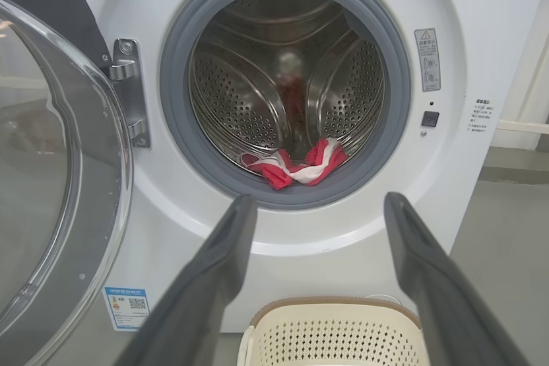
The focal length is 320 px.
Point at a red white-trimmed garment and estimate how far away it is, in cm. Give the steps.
Pixel: (326, 156)
Edge pixels: (259, 172), (347, 156)
Size in the image = sqrt((347 - 259)^2 + (172 - 156)^2) = 89 px
Actual size: about 15.5 cm
Distance from the camera = focal length * actual size / size in the image = 320 * 15.5 / 89 = 55.7 cm
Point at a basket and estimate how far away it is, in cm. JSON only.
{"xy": [326, 347], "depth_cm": 60.4}
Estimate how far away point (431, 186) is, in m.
0.50
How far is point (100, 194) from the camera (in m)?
0.31
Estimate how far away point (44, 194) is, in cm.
30.4
